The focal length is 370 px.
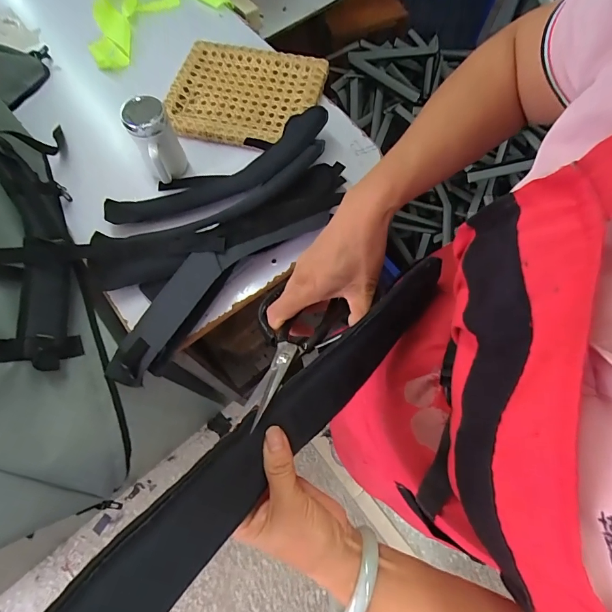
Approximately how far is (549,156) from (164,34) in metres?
1.150

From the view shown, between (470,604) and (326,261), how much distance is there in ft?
0.972

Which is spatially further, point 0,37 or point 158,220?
point 0,37

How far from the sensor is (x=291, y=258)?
2.221ft

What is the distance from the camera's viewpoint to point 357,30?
1428mm

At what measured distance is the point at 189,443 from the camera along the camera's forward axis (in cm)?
124.8

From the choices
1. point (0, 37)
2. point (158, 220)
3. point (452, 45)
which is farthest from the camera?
point (452, 45)

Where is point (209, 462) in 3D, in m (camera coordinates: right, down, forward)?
(-0.065, 0.106, 0.251)

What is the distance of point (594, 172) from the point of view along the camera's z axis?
178mm

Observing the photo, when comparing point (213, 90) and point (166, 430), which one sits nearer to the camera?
point (213, 90)

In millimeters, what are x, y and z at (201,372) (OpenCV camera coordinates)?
(-219, 140, 775)

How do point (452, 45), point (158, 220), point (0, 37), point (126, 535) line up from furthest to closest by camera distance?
1. point (452, 45)
2. point (0, 37)
3. point (158, 220)
4. point (126, 535)

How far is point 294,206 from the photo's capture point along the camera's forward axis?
2.151 feet

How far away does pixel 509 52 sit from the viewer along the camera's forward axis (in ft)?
1.082

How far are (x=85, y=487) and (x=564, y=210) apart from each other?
67.2cm

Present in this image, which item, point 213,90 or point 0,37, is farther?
point 0,37

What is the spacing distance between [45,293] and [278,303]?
465 millimetres

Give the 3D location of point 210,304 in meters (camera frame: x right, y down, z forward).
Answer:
(-0.165, -0.003, 0.639)

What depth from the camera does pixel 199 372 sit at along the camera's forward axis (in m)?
0.772

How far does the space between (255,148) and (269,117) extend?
0.286 ft

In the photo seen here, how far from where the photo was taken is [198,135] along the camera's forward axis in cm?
75.4

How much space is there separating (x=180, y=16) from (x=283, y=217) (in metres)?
0.715

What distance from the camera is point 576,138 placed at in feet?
0.677
